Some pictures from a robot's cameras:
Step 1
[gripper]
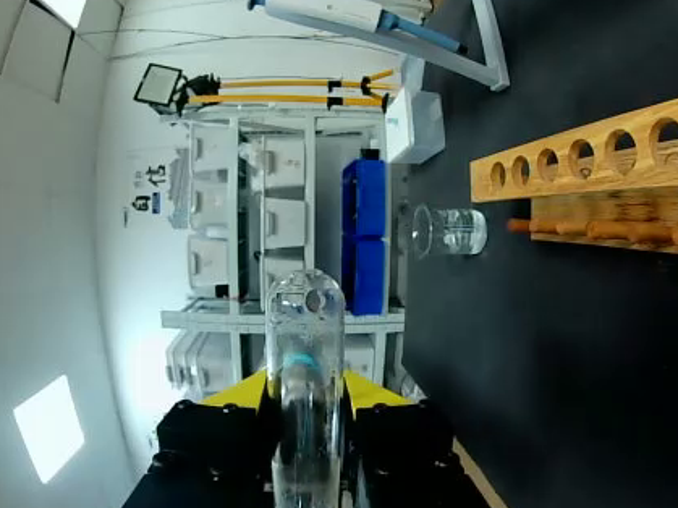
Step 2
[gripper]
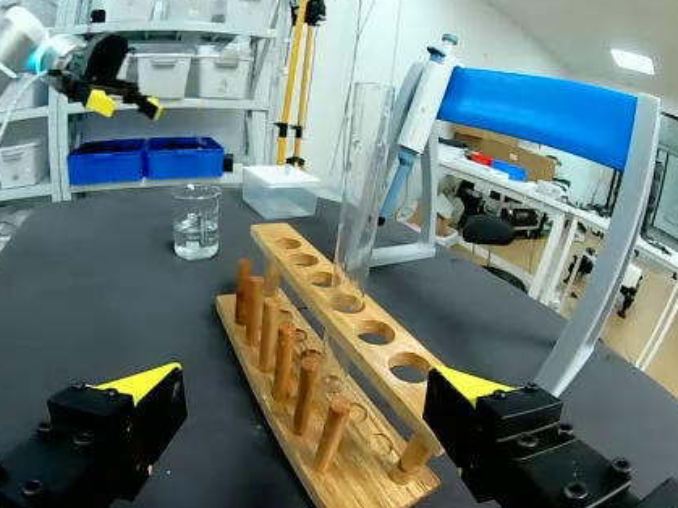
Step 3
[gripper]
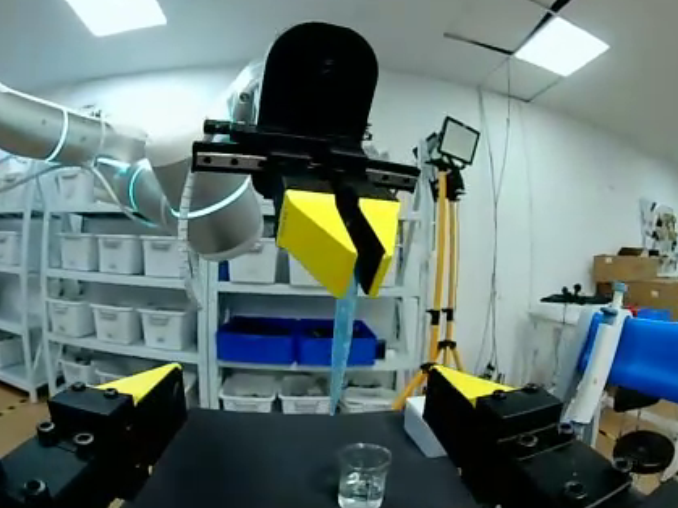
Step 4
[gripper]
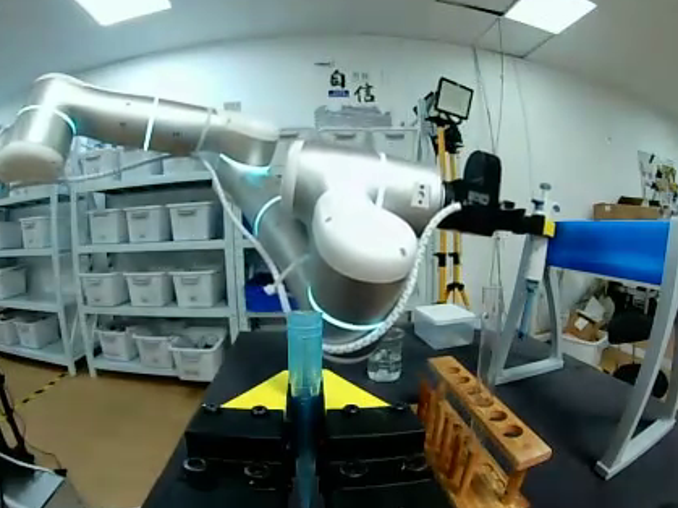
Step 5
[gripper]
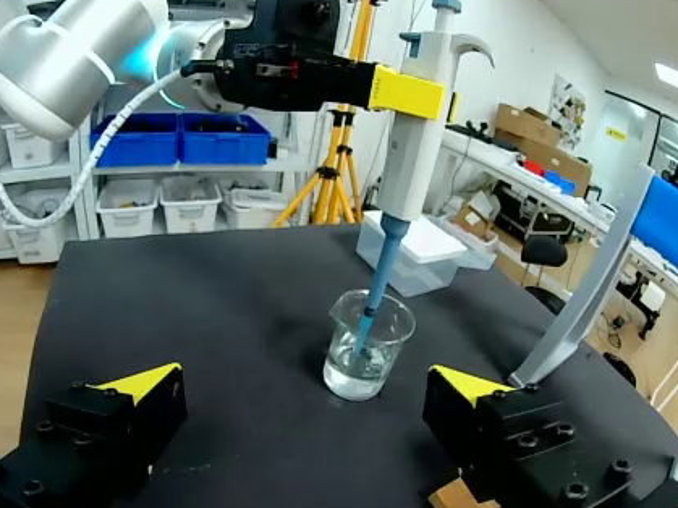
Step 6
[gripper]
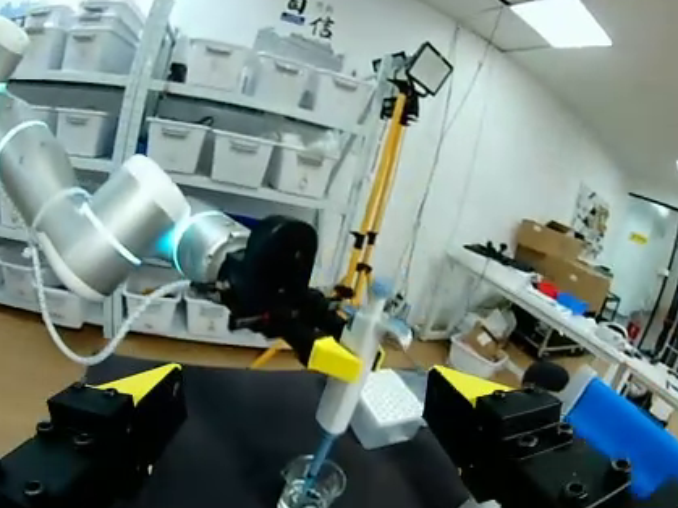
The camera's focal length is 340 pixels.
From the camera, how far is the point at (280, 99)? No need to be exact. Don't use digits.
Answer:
Five feet
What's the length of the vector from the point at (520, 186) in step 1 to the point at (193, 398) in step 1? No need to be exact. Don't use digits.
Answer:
Seven feet
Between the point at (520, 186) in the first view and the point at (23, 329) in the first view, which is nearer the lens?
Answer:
The point at (520, 186) in the first view
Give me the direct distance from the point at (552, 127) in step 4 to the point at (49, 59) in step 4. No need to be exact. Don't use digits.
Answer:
Fifteen feet
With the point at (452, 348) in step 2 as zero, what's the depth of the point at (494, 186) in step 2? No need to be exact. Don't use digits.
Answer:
Five feet
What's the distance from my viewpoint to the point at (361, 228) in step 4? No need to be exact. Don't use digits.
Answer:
One foot
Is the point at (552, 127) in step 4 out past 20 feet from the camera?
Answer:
No
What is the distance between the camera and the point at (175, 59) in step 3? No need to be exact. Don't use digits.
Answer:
Seven feet
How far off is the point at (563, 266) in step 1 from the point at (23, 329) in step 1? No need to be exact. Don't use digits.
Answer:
Eight feet
